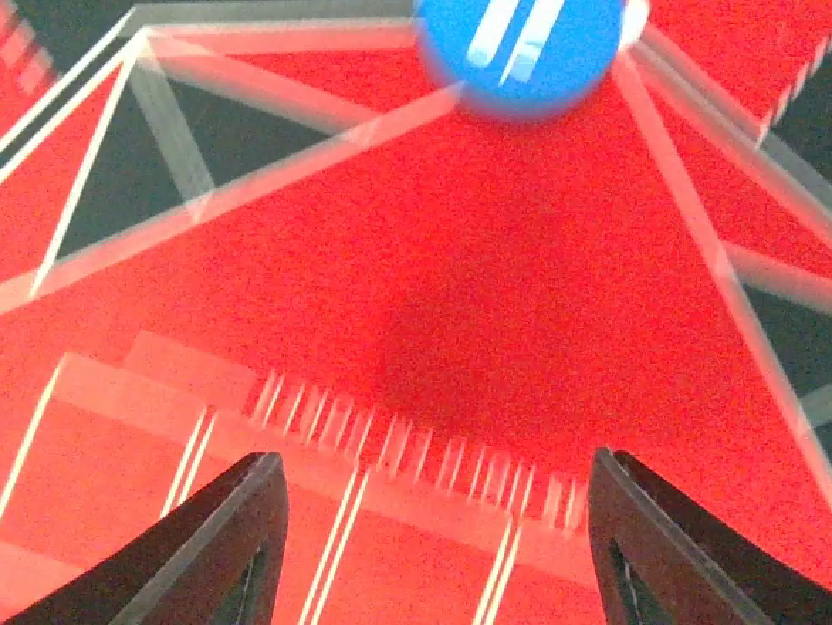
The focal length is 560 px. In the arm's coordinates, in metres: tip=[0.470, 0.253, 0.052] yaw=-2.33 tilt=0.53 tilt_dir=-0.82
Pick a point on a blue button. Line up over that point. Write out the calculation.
Blue button: pixel (520, 20)
Where the gripper would land: (431, 448)
Offset right in the image: about 0.020 m
Offset up in the image: about 0.100 m
Image right, in the arm's axes = (cos(yaw), sin(yaw)) = (cos(-2.33), sin(-2.33)) = (-0.688, -0.725)
Image up, in the arm's axes = (-sin(yaw), cos(yaw)) = (0.725, -0.688)
Move = offset right * image right + offset up * image up = 0.020 * (-0.688, -0.725) + 0.100 * (0.725, -0.688) = (0.059, -0.083) m
Target = tip + move = (0.470, 0.253) + (0.059, -0.083) = (0.529, 0.170) m
Length of the move = sqrt(0.059^2 + (-0.083)^2) = 0.102 m
Lined up to begin with (within 0.02 m)? 0.102 >= 0.02, so no
